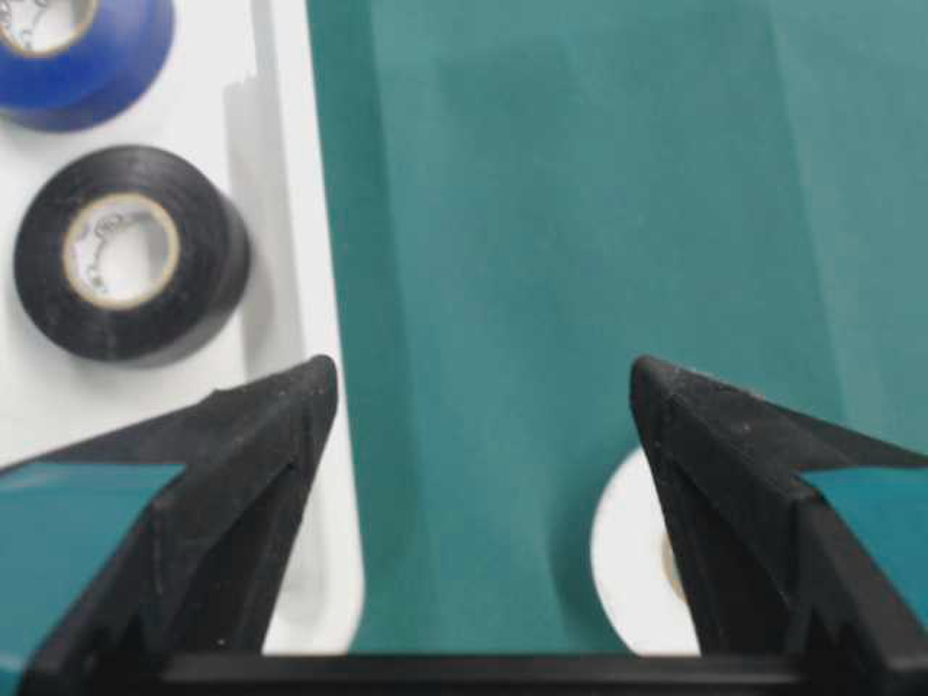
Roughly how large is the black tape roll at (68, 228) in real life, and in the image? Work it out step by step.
True size: about 7.2 cm
Opposite edges: (50, 181), (208, 339)
Size in the image = sqrt((208 - 50)^2 + (339 - 181)^2) = 223 px
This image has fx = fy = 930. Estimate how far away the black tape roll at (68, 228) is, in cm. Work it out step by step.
Depth = focal length * true size / size in the image = 930 * 7.2 / 223 = 30.0 cm
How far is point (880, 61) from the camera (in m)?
0.297
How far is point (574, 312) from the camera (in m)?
0.295
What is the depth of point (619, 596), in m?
0.261
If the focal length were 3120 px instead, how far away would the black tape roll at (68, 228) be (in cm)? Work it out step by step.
Depth = focal length * true size / size in the image = 3120 * 7.2 / 223 = 100.7 cm
